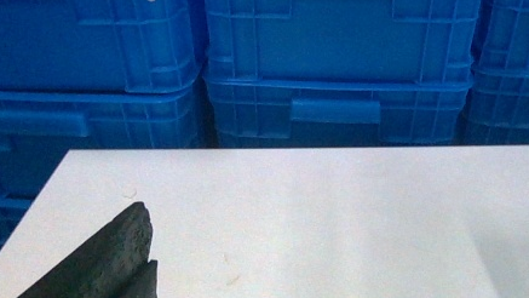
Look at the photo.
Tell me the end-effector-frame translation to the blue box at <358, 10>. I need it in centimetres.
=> right 4.3, down 11.3 and forward 41.6
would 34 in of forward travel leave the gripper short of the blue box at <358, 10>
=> no
